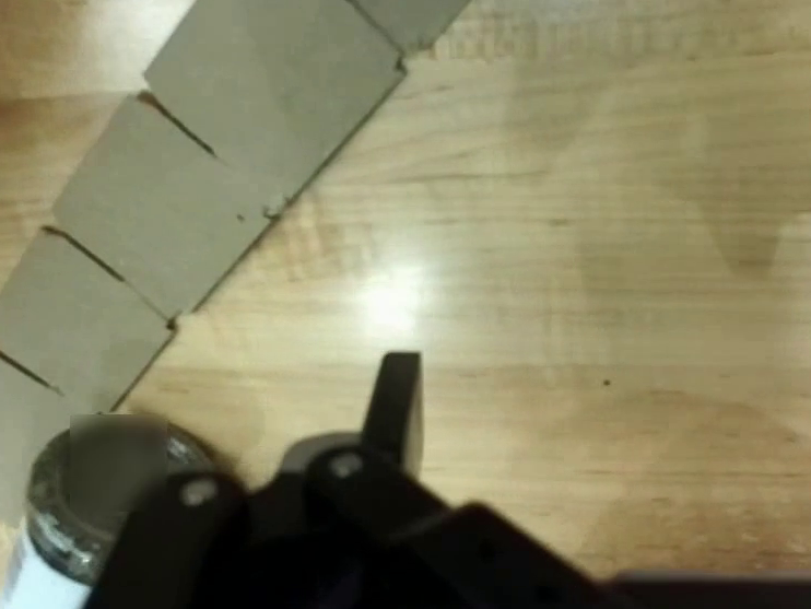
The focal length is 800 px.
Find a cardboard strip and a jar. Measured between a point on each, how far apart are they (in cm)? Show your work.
Cardboard strip: at (73, 326), depth ≈ 22.8 cm
Jar: at (122, 452), depth ≈ 22.4 cm
Difference across the image ≈ 3.8 cm
Depth difference = 22.8 − 22.4 = 0.4 cm
Distance = √(difference across the image² + depth difference²) = √(3.8² + 0.4²) = 3.8 cm
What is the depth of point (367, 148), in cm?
19.2
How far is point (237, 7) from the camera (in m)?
0.179
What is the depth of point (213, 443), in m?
0.243
